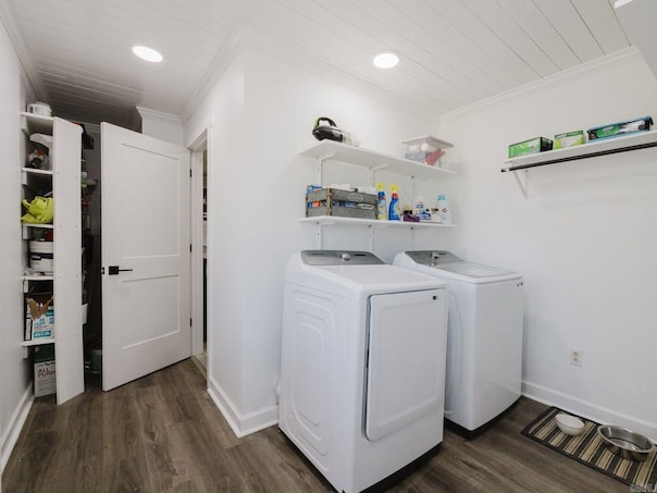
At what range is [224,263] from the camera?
2.10 metres

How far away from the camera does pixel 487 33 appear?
1736 millimetres

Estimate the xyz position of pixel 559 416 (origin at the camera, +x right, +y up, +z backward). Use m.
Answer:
(1.50, -1.10, -1.98)

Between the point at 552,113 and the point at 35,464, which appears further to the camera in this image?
the point at 552,113

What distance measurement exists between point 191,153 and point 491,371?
301 cm

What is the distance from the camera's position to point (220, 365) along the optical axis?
85.5 inches

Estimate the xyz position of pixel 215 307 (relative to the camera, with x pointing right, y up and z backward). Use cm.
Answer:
(-84, -46, -227)

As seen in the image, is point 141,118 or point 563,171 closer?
point 563,171

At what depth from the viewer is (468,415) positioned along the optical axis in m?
1.81

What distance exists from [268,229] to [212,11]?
1.18 m

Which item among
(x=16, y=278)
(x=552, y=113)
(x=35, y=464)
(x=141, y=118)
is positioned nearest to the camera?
(x=35, y=464)

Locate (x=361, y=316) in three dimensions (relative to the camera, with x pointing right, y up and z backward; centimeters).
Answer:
(14, -30, -132)

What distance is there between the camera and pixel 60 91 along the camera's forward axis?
2.50 metres

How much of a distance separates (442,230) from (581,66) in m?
1.48

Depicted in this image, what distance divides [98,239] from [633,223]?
4.37m

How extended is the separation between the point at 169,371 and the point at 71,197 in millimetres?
1596

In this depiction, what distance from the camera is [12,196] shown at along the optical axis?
1.80m

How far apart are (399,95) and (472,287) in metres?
1.67

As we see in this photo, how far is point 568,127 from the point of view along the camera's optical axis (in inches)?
85.6

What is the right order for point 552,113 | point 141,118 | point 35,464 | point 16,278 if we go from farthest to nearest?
point 141,118
point 552,113
point 16,278
point 35,464

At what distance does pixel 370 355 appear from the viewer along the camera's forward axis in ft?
4.42

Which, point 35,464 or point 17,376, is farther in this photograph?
point 17,376

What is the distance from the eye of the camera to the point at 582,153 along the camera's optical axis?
1987 millimetres
